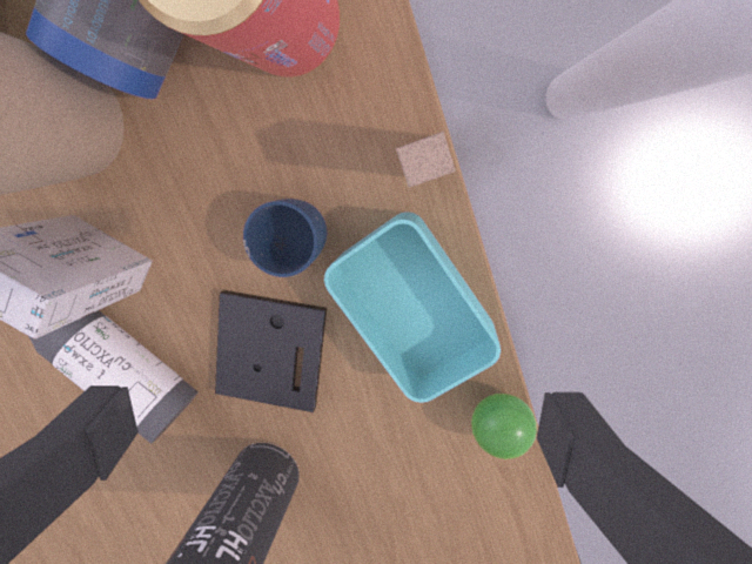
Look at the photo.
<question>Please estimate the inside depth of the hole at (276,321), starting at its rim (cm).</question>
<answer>0.5</answer>
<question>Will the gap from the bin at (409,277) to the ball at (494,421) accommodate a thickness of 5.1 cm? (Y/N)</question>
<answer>N</answer>
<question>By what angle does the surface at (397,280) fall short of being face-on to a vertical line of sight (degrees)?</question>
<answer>0</answer>
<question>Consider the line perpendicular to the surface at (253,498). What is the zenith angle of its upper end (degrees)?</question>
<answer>90</answer>
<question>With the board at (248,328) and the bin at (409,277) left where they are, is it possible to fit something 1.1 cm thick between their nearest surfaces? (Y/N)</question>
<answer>Y</answer>
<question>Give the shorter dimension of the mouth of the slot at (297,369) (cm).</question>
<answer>0.6</answer>
